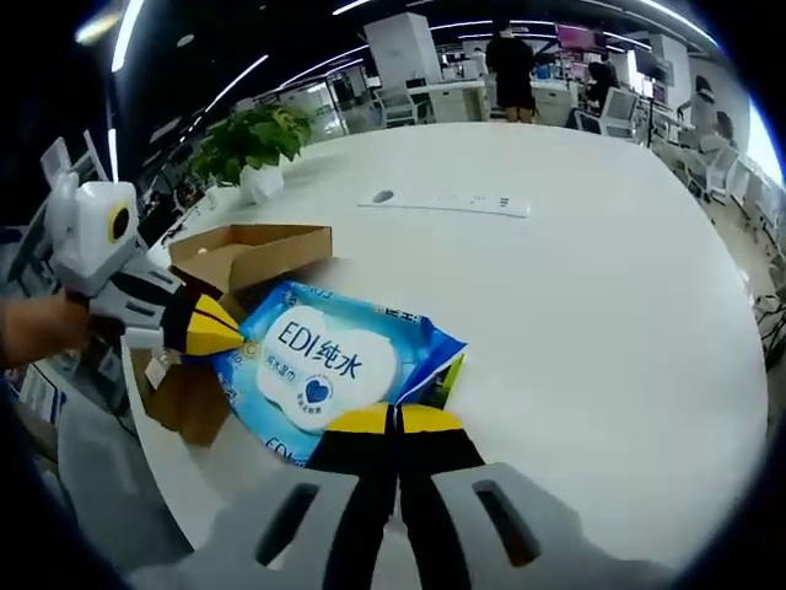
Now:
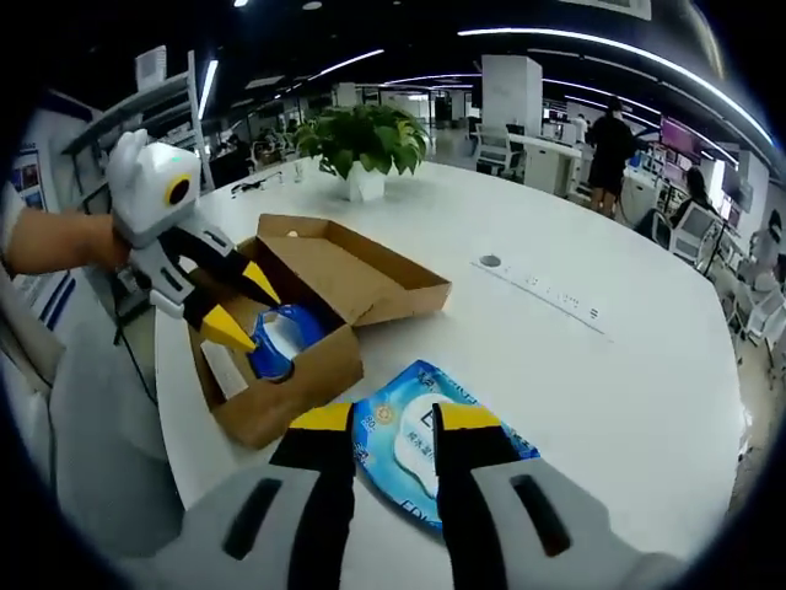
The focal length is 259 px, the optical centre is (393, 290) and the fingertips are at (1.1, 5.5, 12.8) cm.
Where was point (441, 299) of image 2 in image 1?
[325, 246]
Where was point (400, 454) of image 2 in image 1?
[262, 383]
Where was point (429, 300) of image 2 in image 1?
[305, 248]
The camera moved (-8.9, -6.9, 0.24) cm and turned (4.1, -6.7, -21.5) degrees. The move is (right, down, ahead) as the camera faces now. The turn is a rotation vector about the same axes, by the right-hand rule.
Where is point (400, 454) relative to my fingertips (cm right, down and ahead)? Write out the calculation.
Same point in image 1: (262, 383)
Lens distortion: too large to triangulate
Estimated depth ≈ 18.1 cm
Right of the camera ≈ 0.6 cm
Down from the camera ≈ 13.3 cm
From the fingertips = (right, down, depth) - fingertips = (0.6, 13.3, 18.1) - (1.1, 5.5, 12.8) = (-0.5, 7.8, 5.3) cm
Between the fingers? no
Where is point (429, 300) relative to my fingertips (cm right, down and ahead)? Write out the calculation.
Same point in image 1: (305, 248)
Lens distortion: small
With the camera's turn undone = (305, 248) rotated by (-4.1, 6.7, 21.5) degrees = (355, 245)
Disparity in x = 355 - 429 = -74 px
Pixels from centre = 355 - 393 = -38 px
Depth = (focal length × move right - pixels from centre × move ahead) / disparity = (259 × (-8.9) - (-38) × 0.24) / (-74) = (-2305.1 - (-9.12)) / (-74) = -2295.98 / (-74) = 31.0 cm
Right of the camera = (x - centre x) × depth / focal length = (429 - 393) × 31.0 / 259 = 4.3 cm
Down from the camera = (y - centre y) × depth / focal length = (300 - 290) × 31.0 / 259 = 1.2 cm
From the fingertips = (right, down, depth) - fingertips = (4.3, 1.2, 31.0) - (1.1, 5.5, 12.8) = (3.2, -4.3, 18.2) cm
Between the fingers? no
